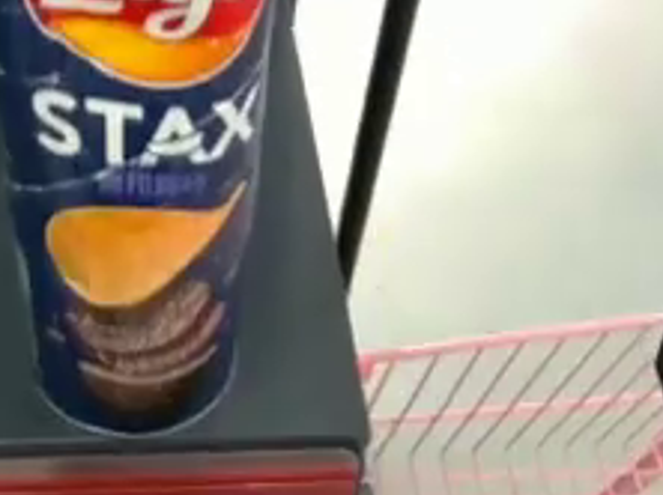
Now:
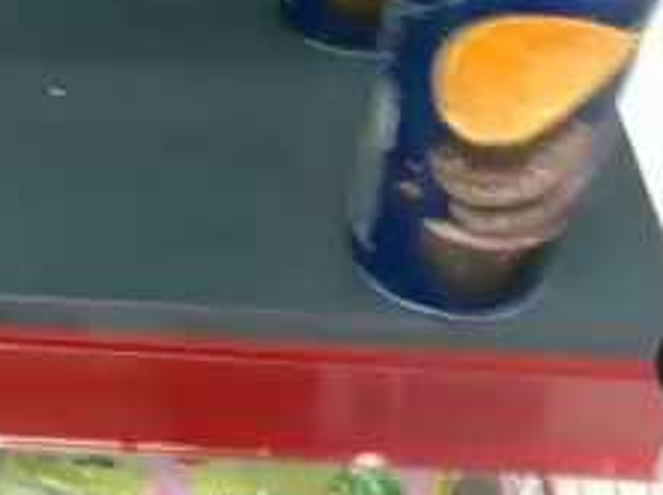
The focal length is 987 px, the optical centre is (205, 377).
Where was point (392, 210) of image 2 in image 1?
[50, 352]
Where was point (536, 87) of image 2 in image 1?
[137, 260]
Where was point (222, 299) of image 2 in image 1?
out of view
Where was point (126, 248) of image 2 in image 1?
out of view
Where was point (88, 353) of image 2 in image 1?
out of view
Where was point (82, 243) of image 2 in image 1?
out of view
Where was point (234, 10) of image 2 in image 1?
out of view
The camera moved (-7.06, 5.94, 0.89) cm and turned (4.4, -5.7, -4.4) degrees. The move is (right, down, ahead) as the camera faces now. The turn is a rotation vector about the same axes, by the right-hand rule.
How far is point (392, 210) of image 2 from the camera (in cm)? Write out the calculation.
Match in image 1: (50, 352)
Lens distortion: small
With the camera's turn undone = (50, 352) rotated by (-4.4, 5.7, 4.4) degrees = (149, 420)
Parallax in x = 149 - 392 = -243 px
Pixels from centre = 149 - 205 = -56 px
Depth = (focal length * move right - pixels from centre * move ahead) / parallax = (987 * (-7.06) - (-56) * 0.89) / (-243) = (-6968.22 - (-49.84)) / (-243) = -6918.38 / (-243) = 28.5 cm
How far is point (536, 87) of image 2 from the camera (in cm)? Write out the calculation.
Match in image 1: (137, 260)
Lens distortion: small
With the camera's turn undone = (137, 260) rotated by (-4.4, 5.7, 4.4) degrees = (242, 335)
Parallax in x = 242 - 536 = -294 px
Pixels from centre = 242 - 205 = 37 px
Depth = (focal length * move right - pixels from centre * move ahead) / parallax = (987 * (-7.06) - 37 * 0.89) / (-294) = (-6968.22 - 32.93) / (-294) = -7001.15 / (-294) = 23.8 cm
